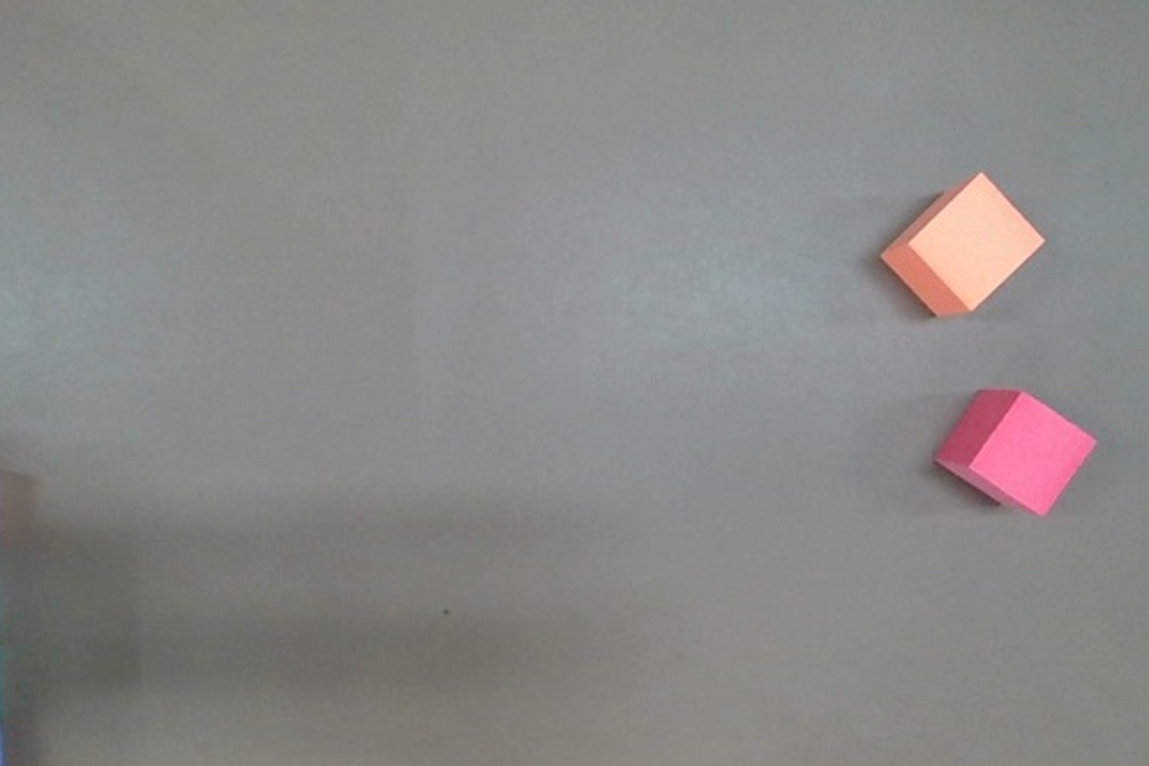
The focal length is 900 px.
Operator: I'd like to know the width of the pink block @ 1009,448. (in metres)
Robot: 0.079
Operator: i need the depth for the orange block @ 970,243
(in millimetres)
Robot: 552
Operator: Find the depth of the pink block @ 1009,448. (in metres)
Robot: 0.572
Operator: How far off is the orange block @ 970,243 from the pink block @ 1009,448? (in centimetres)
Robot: 13.3
